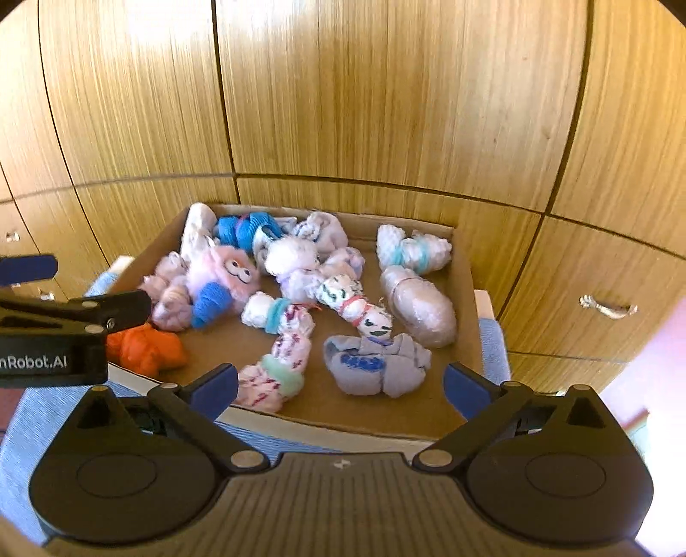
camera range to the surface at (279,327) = 22 cm
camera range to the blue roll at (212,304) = 23 cm
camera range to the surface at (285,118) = 24 cm
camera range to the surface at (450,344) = 22 cm
